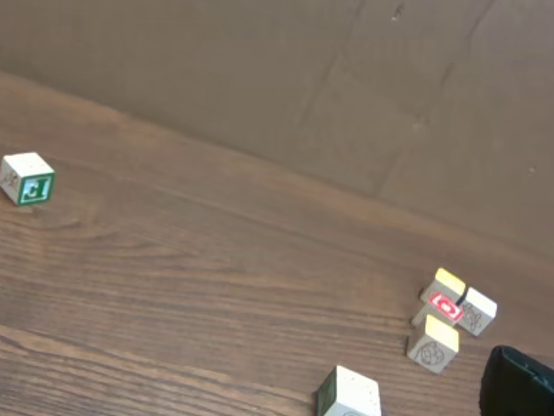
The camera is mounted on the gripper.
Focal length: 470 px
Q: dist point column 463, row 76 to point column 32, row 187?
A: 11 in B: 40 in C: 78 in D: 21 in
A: D: 21 in
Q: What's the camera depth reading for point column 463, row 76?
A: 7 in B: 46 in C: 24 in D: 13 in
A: C: 24 in
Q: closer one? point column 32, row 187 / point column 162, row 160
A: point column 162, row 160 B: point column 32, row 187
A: B: point column 32, row 187
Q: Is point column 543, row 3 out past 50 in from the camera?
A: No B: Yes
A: A: No
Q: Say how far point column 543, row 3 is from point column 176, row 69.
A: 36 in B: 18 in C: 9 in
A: B: 18 in
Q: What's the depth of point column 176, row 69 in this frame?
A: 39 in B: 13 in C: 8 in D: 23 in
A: D: 23 in
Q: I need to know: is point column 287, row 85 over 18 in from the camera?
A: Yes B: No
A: A: Yes
